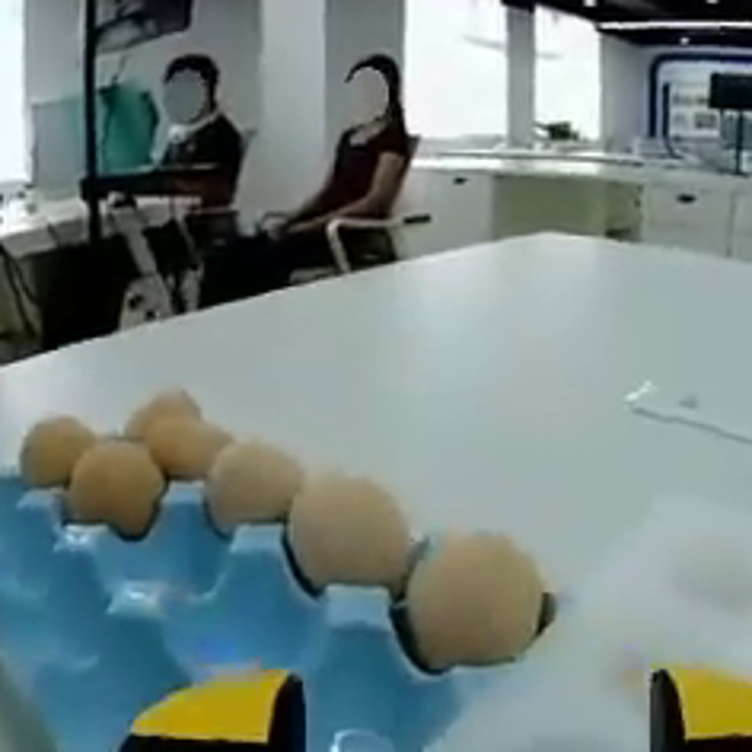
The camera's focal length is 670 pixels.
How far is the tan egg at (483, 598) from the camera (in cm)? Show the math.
Actual size ≈ 4.2 cm
Edges: (406, 604), (546, 594)
Apparent size = √((546 − 406)² + (604 − 594)²) = 140 px
Depth = focal length × actual size ÷ apparent size = 670 × 4.2 ÷ 140 = 20.1 cm
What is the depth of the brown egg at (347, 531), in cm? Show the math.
Actual size ≈ 4.1 cm
Edges: (287, 527), (408, 536)
Apparent size = √((408 − 287)² + (536 − 527)²) = 121 px
Depth = focal length × actual size ÷ apparent size = 670 × 4.1 ÷ 121 = 22.7 cm
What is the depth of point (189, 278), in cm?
235.8
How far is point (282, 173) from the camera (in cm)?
436.5
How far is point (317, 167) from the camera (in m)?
4.160
